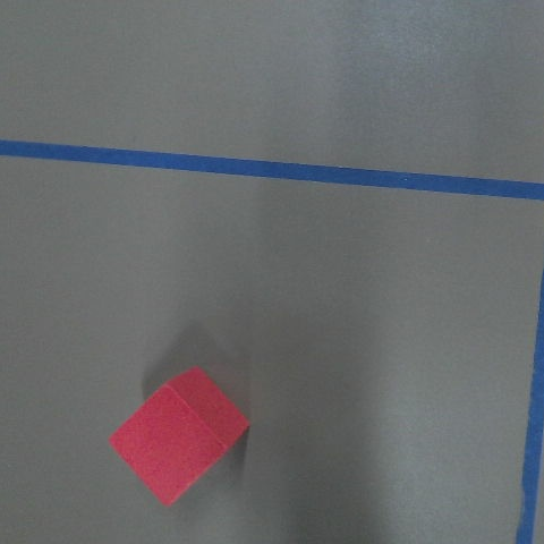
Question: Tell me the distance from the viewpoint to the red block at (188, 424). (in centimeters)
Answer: The depth is 28.7 cm.

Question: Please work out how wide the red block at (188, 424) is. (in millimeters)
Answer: Best guess: 66 mm.

